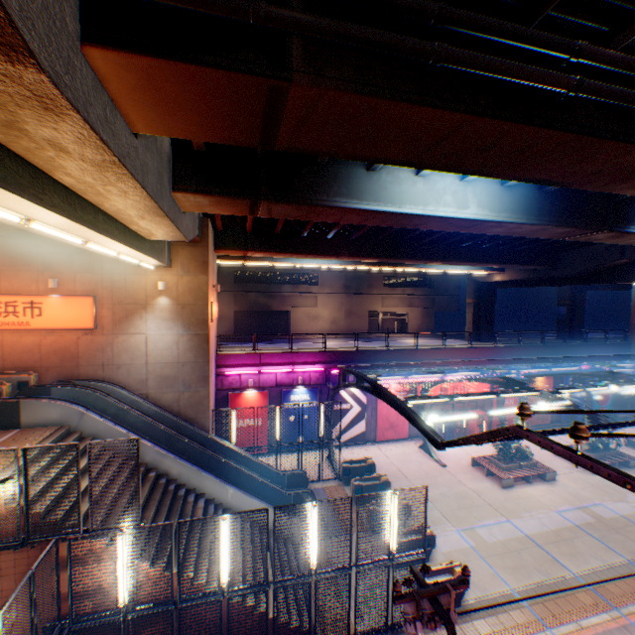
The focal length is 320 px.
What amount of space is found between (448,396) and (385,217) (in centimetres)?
778

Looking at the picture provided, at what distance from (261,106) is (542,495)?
23068mm

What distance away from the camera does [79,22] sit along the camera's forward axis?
3.69m

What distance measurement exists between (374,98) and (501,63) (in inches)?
77.7

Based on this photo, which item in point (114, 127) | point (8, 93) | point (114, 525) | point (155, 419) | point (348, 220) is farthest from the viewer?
point (155, 419)

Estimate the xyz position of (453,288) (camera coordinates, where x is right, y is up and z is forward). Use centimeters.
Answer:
(2103, 451, 4894)

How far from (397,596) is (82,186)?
9.10 m

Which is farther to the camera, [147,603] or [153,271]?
[153,271]

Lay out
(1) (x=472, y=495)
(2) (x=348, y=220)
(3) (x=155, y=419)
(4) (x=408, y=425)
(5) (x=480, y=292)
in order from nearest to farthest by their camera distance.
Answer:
(2) (x=348, y=220) < (3) (x=155, y=419) < (1) (x=472, y=495) < (4) (x=408, y=425) < (5) (x=480, y=292)

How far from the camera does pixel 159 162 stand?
293 inches

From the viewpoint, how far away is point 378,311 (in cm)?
4609

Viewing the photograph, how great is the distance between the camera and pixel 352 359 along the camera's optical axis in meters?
23.4

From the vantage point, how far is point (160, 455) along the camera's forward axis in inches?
488

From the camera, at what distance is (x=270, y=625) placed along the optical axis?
31.8ft

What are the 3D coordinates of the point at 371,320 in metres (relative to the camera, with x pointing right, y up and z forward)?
(8.21, -0.53, 48.22)

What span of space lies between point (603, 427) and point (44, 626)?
17864mm

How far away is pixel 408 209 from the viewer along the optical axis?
10789 millimetres

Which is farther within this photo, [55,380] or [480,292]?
[480,292]

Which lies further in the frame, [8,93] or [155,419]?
[155,419]

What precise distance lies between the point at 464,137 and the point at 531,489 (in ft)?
68.5

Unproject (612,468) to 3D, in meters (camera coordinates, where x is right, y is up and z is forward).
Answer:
(2.34, -1.20, 2.52)

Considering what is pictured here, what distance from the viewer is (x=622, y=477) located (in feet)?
7.93

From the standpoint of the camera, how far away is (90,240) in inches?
337
